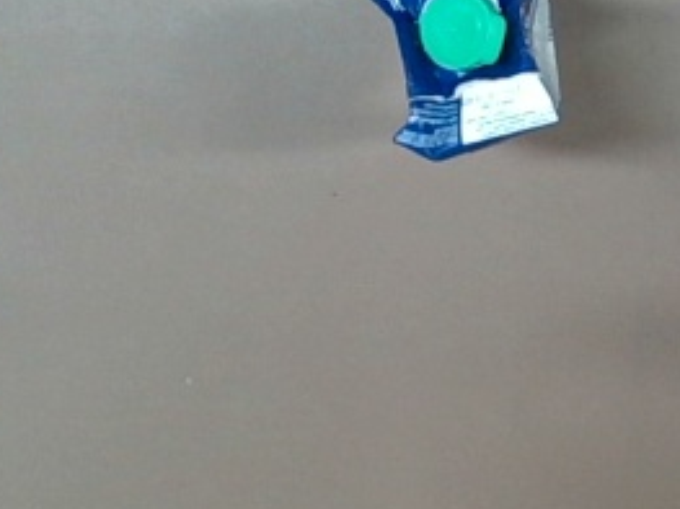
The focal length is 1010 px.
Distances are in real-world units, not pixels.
Prompt: Length of the straight line joining point (x=321, y=308) and point (x=138, y=308)?
Response: 11.6 centimetres

Prompt: Quick one: depth of point (x=221, y=401)?
Response: 65.7 centimetres

Prompt: closer one? point (x=321, y=308) / point (x=453, y=47)
Response: point (x=453, y=47)

Prompt: camera to point (x=11, y=474) distance pls
Response: 69.5 centimetres

Prompt: At what distance from the camera does point (x=402, y=373) appear?
Response: 63.1 centimetres

Prompt: quick q: point (x=138, y=308) under 100 centimetres from the cam?
Response: yes

